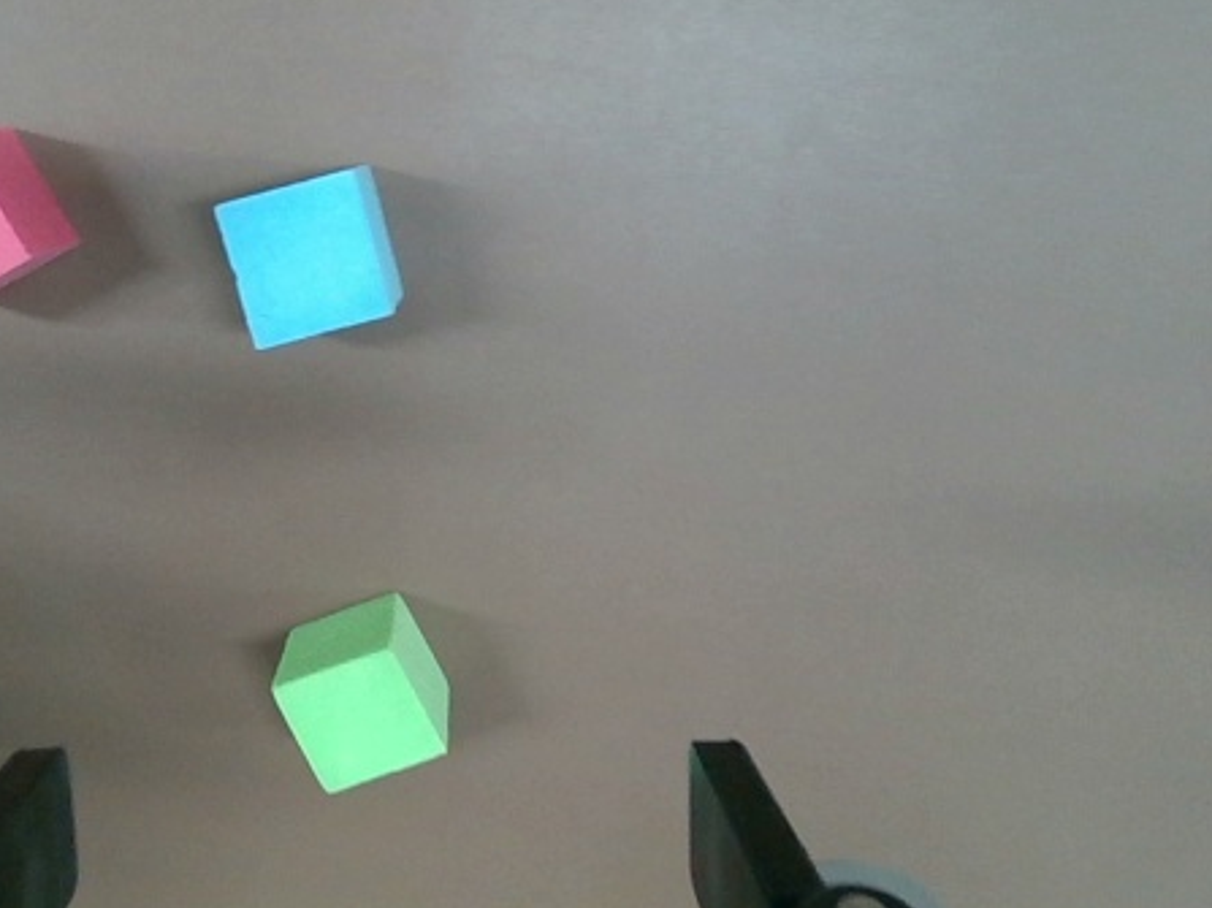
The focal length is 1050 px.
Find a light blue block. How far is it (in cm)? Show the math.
Location: (305, 242)
Edges: (291, 184), (332, 330)
Size in pixels = sqrt((332 - 291)**2 + (330 - 184)**2) = 152 px
True size ~ 6.0 cm
Distance from the camera = focal length * true size / size in pixels = 1050 * 6.0 / 152 = 41.4 cm
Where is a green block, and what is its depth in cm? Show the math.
Location: (359, 684)
Edges: (333, 616), (392, 770)
Size in pixels = sqrt((392 - 333)**2 + (770 - 616)**2) = 165 px
True size ~ 7.7 cm
Distance from the camera = focal length * true size / size in pixels = 1050 * 7.7 / 165 = 49.0 cm
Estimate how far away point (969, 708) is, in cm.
52.3
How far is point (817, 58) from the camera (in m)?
0.45
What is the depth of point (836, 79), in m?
0.46
